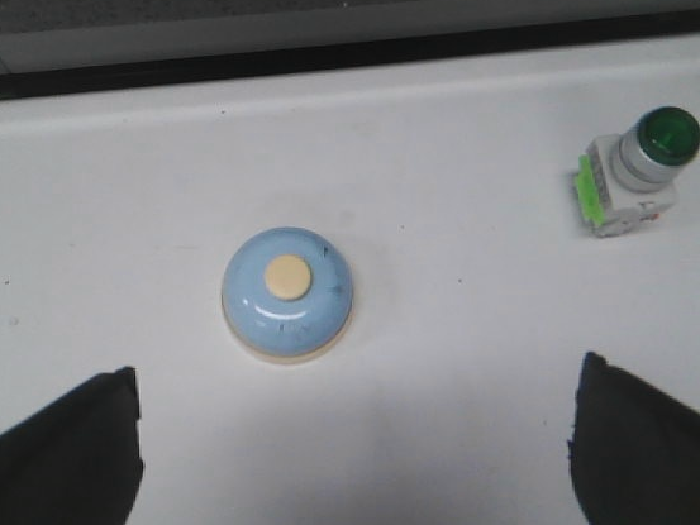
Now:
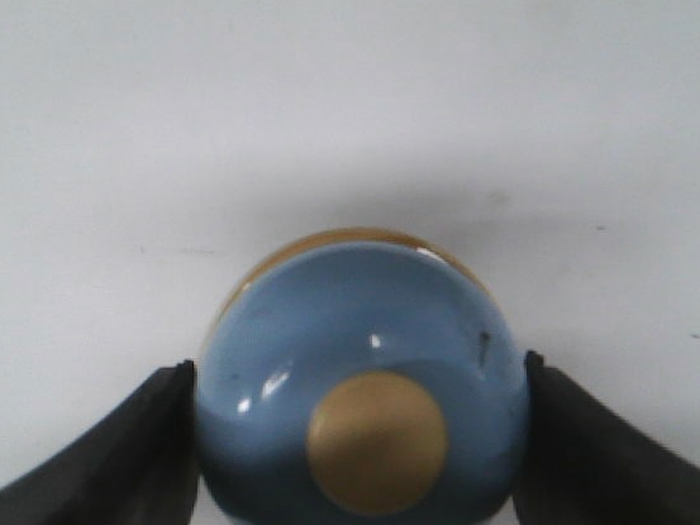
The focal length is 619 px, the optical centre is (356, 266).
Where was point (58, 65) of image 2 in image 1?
[120, 153]
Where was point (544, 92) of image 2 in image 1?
[380, 159]
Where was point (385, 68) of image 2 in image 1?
[294, 149]
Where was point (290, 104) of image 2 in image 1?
[244, 168]
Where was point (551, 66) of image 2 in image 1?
[382, 146]
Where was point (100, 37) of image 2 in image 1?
[143, 139]
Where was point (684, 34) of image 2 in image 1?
[450, 129]
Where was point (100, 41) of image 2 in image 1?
[143, 141]
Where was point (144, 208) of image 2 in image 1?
[165, 223]
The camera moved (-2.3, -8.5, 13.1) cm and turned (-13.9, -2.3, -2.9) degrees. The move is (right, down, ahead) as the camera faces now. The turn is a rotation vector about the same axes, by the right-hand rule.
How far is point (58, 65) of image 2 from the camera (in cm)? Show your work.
Match in image 1: (120, 153)
Lens distortion: small
Without the rotation = (120, 153) rotated by (13.9, 2.3, 2.9) degrees = (141, -22)
Disparity in y = -22 − 65 = -87 px
Pixels from centre = -22 − 266 = -288 px
Depth = (focal length × move down − pixels from centre × move ahead) ÷ disparity = (619 × (-8.5) − (-288) × 13.1) ÷ (-87) = (-5261.5 − (-3772.8)) ÷ (-87) = -1488.7 ÷ (-87) = 17.1 cm
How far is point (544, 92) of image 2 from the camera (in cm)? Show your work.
Match in image 1: (380, 159)
Lens distortion: small
Without the rotation = (380, 159) rotated by (13.9, 2.3, 2.9) degrees = (418, -4)
Disparity in x = 418 − 544 = -126 px
Pixels from centre = 418 − 356 = 62 px
Depth = (focal length × move right − pixels from centre × move ahead) ÷ disparity = (619 × (-2.3) − 62 × 13.1) ÷ (-126) = (-1423.7 − 812.2) ÷ (-126) = -2235.9 ÷ (-126) = 17.7 cm
